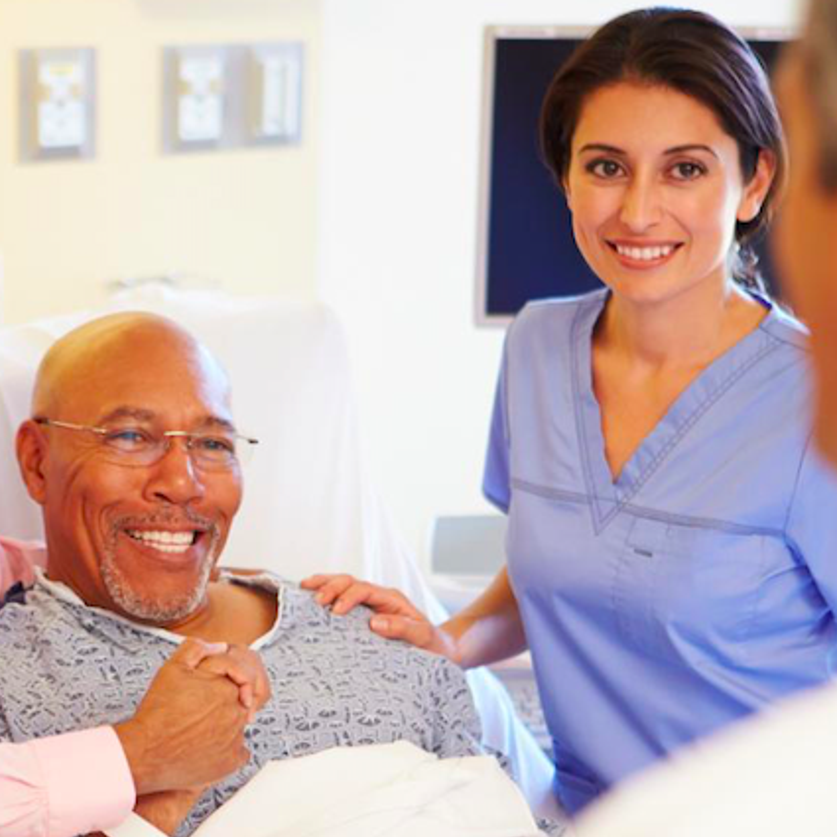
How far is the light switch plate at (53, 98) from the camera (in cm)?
294.1
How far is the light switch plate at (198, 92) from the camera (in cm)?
312.9
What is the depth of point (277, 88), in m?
3.236
